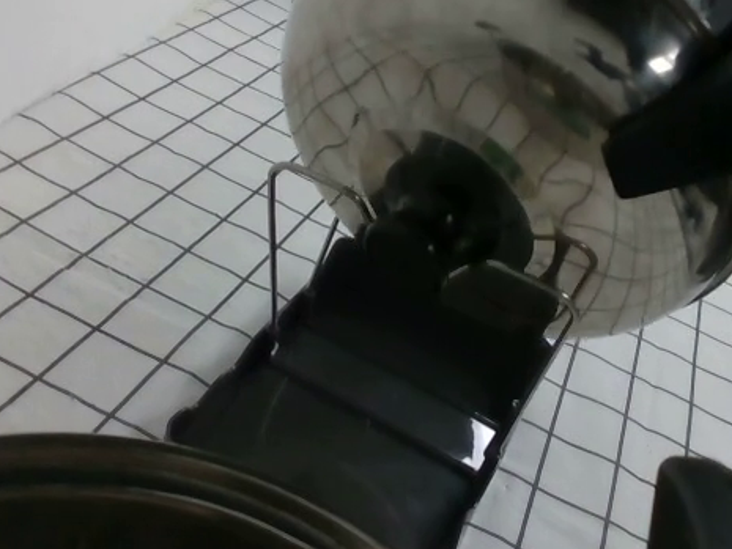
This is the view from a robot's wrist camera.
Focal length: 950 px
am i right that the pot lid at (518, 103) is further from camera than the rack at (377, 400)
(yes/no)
no

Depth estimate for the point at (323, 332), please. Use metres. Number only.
0.508

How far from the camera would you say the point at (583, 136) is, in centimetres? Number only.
29.7

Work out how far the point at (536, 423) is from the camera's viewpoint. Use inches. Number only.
20.0

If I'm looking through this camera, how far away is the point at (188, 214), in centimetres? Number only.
57.6

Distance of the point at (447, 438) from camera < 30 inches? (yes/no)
yes

